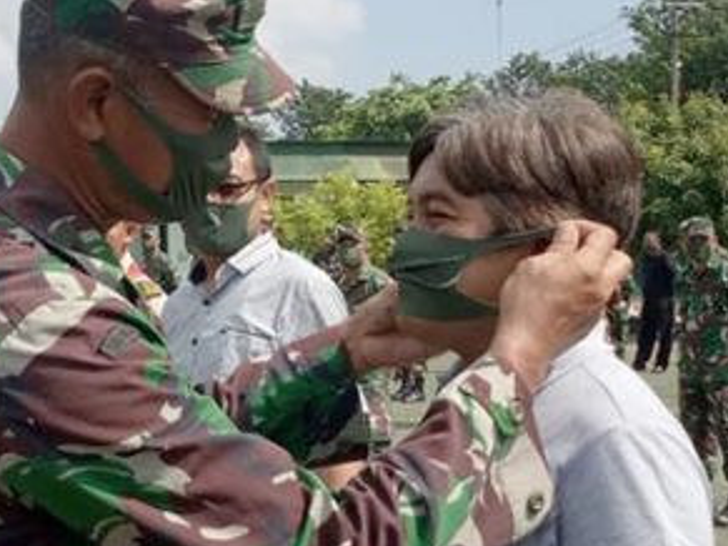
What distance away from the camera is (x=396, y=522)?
1.56 m

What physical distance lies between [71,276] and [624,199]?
78cm

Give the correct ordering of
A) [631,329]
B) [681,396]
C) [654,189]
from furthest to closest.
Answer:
[654,189]
[631,329]
[681,396]

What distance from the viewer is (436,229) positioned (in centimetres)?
197

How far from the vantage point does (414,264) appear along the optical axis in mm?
2021

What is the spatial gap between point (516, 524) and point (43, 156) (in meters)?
0.78

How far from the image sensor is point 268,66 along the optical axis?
5.85 feet

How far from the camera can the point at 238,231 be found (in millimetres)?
2540

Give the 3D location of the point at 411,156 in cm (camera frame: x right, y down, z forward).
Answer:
(8, -20, 234)

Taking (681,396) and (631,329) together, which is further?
(631,329)

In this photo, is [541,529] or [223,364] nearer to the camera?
[541,529]

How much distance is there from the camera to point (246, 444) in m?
1.58

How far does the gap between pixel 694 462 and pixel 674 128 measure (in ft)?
89.0

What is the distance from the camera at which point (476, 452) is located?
1.62m

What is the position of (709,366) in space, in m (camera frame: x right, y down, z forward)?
(2.31, 0.63, 9.18)

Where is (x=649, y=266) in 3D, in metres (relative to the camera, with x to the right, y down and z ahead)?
(3.99, -0.09, 19.15)

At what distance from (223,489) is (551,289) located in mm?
486

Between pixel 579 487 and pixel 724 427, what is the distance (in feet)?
24.7

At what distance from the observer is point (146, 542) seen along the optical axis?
1.54 meters

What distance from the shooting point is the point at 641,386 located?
73.8 inches

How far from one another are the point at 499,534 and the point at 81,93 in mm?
755

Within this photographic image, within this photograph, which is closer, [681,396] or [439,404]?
[439,404]

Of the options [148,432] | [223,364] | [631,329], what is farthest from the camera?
[631,329]
